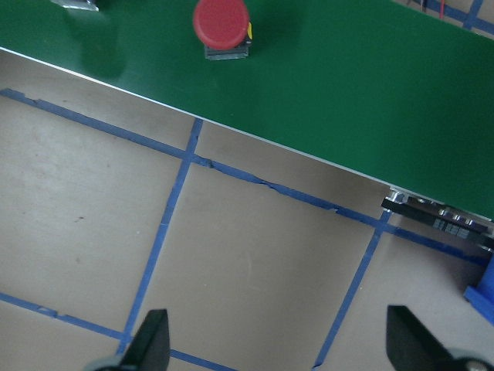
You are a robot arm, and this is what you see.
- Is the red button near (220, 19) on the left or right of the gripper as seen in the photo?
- left
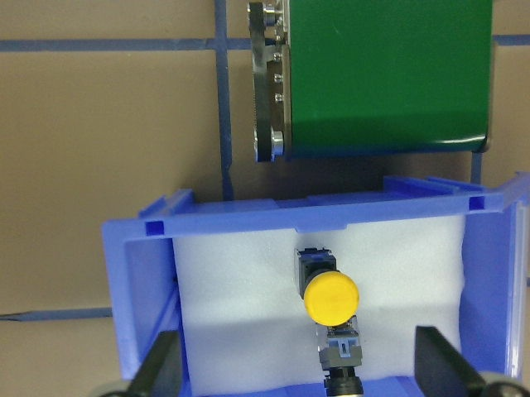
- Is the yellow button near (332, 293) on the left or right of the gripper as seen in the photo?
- right
